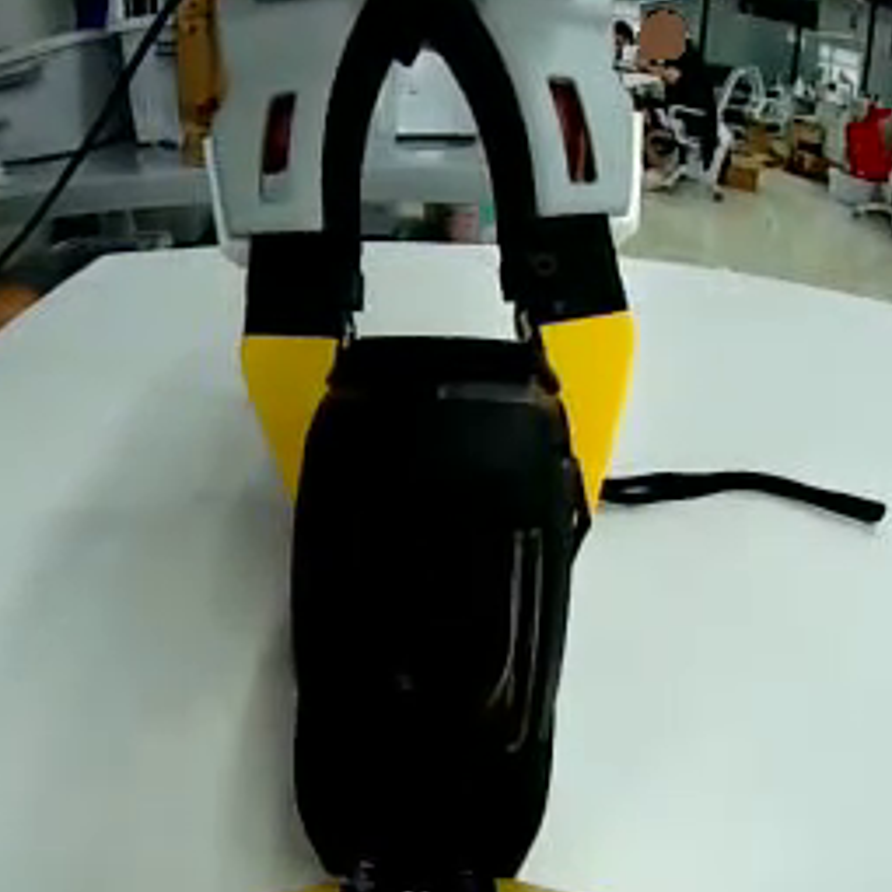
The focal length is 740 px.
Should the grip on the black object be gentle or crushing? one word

Gentle

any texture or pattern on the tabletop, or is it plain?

The tabletop is plain and smooth, with only soft shadows on it.

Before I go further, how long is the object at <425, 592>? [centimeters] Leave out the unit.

8.8

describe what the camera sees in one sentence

A gripper with yellow and black parts is around a rounded black object with a strap over a white table, with a cluttered office or workshop behind.

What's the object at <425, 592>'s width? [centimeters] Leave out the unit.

3.9

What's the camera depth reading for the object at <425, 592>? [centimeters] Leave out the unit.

9.8

